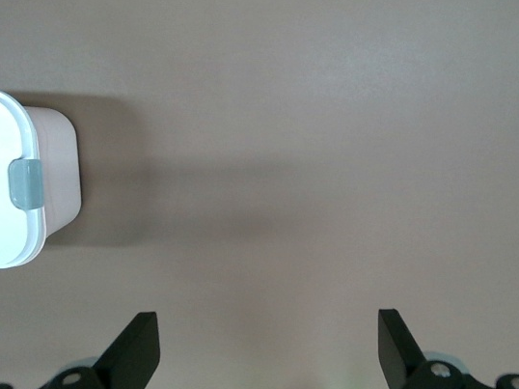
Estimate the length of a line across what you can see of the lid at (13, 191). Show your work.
Physical span ≈ 22.4 cm
Endpoints: (13, 99), (13, 265)
Apparent span = 265 - 99 = 166 px
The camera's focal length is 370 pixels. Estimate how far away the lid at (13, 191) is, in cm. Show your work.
Distance = focal length × physical span / apparent span = 370 × 22.4 / 166 = 49.9 cm
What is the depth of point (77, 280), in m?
0.672
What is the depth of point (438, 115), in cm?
59.1
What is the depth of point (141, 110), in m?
0.608
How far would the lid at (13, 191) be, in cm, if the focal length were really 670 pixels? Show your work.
Distance = focal length × physical span / apparent span = 670 × 22.4 / 166 = 90.4 cm
